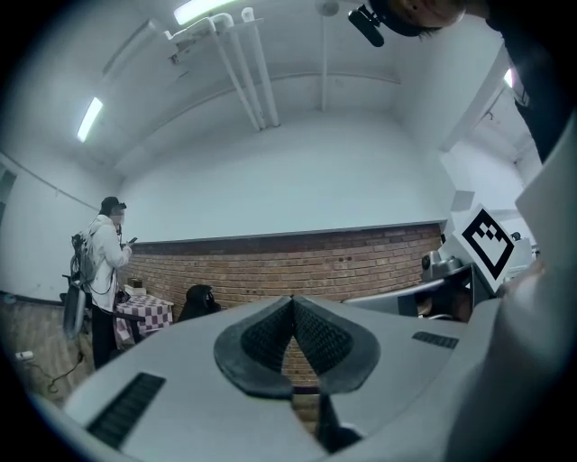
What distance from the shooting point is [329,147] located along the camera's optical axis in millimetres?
1218

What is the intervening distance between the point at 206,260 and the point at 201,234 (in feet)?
0.870

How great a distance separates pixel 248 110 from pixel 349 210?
146.0 cm

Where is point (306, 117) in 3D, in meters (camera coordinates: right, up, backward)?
(0.224, 1.396, -1.412)

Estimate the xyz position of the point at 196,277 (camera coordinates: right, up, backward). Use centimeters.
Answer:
(-90.6, -47.3, -115.3)

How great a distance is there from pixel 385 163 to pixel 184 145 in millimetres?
2728

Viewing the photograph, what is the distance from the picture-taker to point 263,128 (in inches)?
56.33

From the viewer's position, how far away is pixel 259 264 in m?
1.118

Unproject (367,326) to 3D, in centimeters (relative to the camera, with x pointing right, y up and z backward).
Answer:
(3.8, -4.7, -5.3)

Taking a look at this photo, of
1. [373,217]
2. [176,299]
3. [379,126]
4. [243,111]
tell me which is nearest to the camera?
[373,217]

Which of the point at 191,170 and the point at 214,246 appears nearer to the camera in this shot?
the point at 214,246

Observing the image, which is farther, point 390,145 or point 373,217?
point 390,145

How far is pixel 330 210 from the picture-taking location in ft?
3.383

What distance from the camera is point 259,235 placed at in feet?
3.540

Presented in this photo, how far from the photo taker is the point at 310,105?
140.6cm

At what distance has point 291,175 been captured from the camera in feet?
3.839

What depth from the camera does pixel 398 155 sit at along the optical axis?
1106 mm

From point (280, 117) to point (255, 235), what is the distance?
5.114 feet

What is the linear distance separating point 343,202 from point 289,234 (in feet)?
1.644

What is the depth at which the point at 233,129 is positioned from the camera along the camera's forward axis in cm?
152.6

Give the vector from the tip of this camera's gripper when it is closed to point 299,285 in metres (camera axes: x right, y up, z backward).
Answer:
(0.077, -0.390, -0.918)

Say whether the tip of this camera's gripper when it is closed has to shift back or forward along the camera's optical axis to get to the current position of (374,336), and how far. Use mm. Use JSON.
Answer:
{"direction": "back", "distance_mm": 65}

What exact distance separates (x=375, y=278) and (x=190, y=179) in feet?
7.050

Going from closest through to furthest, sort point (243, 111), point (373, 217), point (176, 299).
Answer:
point (373, 217) → point (176, 299) → point (243, 111)

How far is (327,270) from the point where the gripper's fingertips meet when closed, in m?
1.008

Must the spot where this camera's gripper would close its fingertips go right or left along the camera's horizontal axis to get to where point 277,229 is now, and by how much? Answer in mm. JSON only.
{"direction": "left", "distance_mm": 99}

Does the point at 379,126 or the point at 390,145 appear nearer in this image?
the point at 390,145
